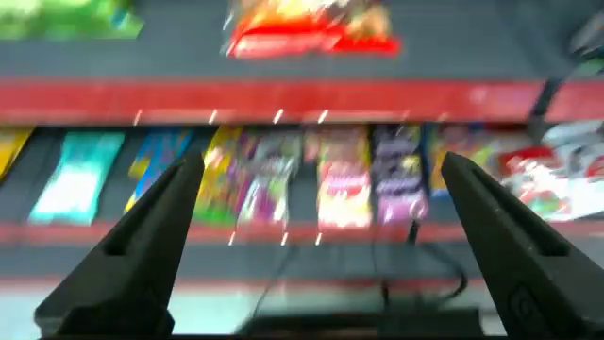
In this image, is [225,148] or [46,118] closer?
[46,118]

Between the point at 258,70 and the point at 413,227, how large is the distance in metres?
0.507

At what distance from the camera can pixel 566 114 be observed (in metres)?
0.329

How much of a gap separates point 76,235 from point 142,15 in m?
0.533

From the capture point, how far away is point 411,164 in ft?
2.350

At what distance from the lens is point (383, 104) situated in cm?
32.1

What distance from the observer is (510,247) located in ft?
0.293

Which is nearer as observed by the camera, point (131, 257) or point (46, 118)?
point (131, 257)

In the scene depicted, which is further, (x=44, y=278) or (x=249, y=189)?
(x=44, y=278)

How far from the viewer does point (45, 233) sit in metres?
0.671

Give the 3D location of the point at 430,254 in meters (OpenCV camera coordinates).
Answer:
(0.428, 0.258, 1.027)

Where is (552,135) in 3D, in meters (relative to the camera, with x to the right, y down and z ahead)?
(0.586, -0.095, 0.725)

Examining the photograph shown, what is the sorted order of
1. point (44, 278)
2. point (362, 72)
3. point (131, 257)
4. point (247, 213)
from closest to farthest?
point (131, 257) → point (362, 72) → point (247, 213) → point (44, 278)

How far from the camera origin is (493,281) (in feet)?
0.320

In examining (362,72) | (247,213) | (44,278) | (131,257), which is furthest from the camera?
(44,278)

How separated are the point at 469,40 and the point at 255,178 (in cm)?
46.9

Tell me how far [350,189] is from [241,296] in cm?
58.1

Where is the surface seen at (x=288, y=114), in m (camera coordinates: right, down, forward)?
(-0.013, -0.064, 0.325)

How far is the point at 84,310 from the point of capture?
65 mm

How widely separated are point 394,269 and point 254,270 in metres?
0.445

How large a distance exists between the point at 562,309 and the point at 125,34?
1.375 feet

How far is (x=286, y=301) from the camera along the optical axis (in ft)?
3.347

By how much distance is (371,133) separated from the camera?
0.759 meters
